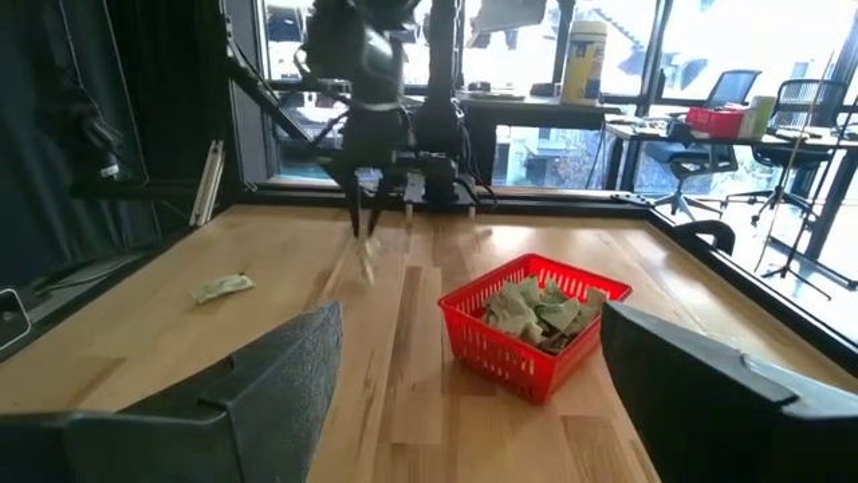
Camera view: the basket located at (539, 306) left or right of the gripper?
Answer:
Right
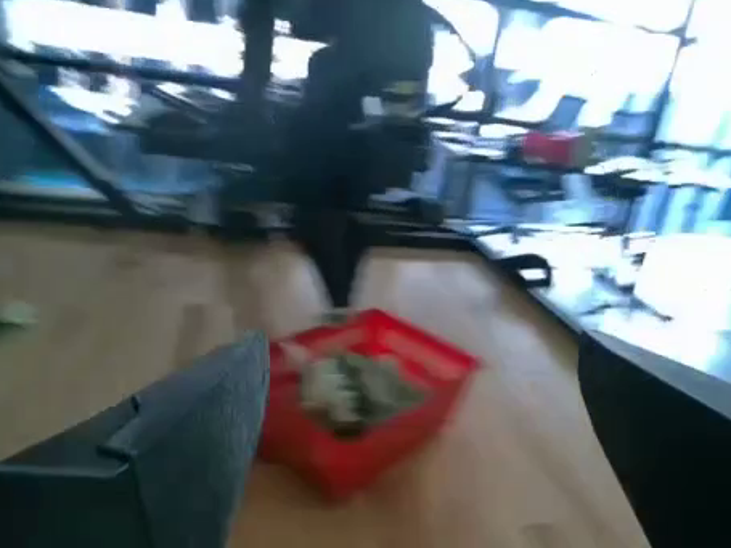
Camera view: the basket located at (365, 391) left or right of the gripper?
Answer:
Left
